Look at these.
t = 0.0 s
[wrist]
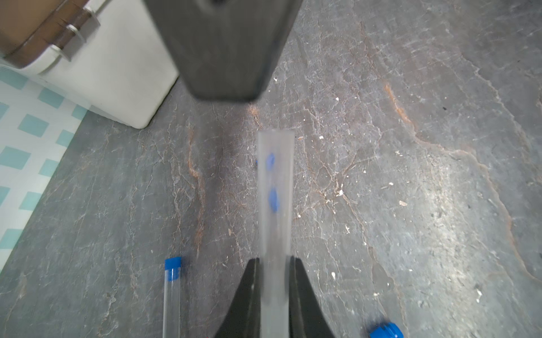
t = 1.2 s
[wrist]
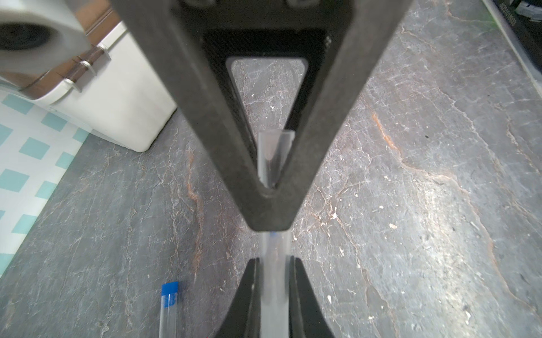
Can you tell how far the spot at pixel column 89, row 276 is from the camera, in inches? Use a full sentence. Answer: As far as I can tell, the spot at pixel column 89, row 276 is 9.8 inches from the camera.
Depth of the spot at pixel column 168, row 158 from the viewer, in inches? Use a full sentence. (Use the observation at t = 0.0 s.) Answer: The distance from the camera to the spot at pixel column 168, row 158 comes out to 10.9 inches.
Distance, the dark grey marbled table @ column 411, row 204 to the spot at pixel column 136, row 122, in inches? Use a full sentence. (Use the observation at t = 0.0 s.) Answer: The dark grey marbled table @ column 411, row 204 and the spot at pixel column 136, row 122 are 14.7 inches apart.
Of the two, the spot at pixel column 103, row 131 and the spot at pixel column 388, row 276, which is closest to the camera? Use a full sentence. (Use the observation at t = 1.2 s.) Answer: Between the spot at pixel column 103, row 131 and the spot at pixel column 388, row 276, the lens is nearest to the spot at pixel column 388, row 276.
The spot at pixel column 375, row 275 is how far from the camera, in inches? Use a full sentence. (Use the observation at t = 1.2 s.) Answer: Along the camera's viewing axis, the spot at pixel column 375, row 275 is 6.8 inches out.
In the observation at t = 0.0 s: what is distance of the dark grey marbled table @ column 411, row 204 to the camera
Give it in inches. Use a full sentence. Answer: From where the picture was taken, the dark grey marbled table @ column 411, row 204 is about 6.8 inches away.
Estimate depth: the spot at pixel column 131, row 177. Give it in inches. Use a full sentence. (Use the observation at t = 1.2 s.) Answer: Relative to the camera, the spot at pixel column 131, row 177 sits at a depth of 12.2 inches.
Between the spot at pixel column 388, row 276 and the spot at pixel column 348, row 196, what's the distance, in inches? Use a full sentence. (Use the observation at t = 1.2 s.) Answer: The estimated distance from the spot at pixel column 348, row 196 to the spot at pixel column 388, row 276 is 3.0 inches.
